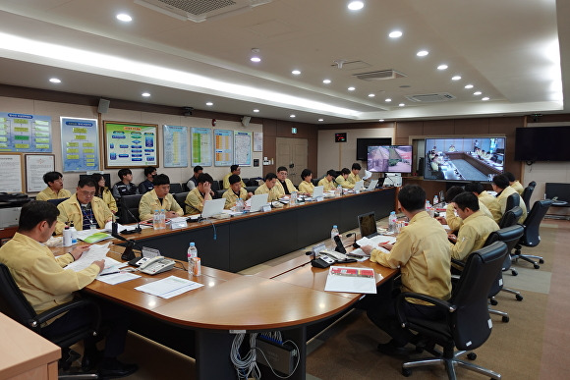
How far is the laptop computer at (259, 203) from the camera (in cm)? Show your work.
Endpoints: (249, 201), (267, 201)
True span ≈ 24.7 cm
Span in pixels = 267 − 249 = 18 px
Focal length ≈ 360 px
Distance from the camera = focal length × true span ÷ span in pixels = 360 × 24.7 ÷ 18 = 494.0 cm
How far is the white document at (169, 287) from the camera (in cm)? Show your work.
Endpoints: (134, 288), (203, 285)
True span ≈ 39.7 cm
Span in pixels = √((203 − 134)² + (288 − 285)²) = 69 px
Distance from the camera = focal length × true span ÷ span in pixels = 360 × 39.7 ÷ 69 = 207.1 cm
